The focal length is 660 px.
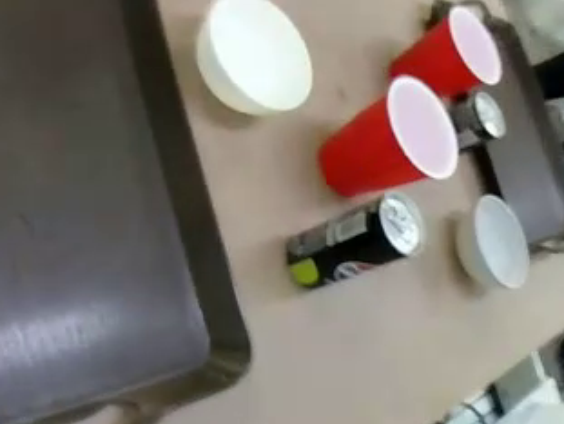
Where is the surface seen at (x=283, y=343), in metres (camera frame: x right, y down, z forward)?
(0.001, 0.116, 0.573)

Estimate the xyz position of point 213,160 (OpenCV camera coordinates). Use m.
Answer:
(-0.061, -0.045, 0.574)

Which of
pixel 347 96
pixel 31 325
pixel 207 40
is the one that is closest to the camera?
pixel 31 325

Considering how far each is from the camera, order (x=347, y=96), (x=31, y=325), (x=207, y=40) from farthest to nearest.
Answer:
(x=347, y=96)
(x=207, y=40)
(x=31, y=325)

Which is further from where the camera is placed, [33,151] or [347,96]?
[347,96]

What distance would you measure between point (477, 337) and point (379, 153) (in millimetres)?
355

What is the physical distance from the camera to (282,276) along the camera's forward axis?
589 mm

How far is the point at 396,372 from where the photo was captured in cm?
67.6

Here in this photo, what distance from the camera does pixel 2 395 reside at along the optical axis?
0.36 metres

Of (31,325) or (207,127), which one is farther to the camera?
(207,127)

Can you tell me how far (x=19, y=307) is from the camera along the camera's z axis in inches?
15.48

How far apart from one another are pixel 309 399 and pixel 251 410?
73 mm

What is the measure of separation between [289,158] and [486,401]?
0.55m

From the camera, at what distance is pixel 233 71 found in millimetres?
557

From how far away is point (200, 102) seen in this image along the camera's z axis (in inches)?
22.77

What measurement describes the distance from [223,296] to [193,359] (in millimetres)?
54

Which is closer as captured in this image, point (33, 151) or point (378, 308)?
point (33, 151)

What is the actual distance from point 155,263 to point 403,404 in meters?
0.32

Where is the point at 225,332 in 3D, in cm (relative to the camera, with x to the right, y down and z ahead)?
(-4.4, 9.2, 49.5)

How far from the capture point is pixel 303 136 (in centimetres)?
68.6

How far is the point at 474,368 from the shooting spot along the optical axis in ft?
2.57

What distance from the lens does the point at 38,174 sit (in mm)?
436

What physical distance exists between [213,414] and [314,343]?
0.468 ft
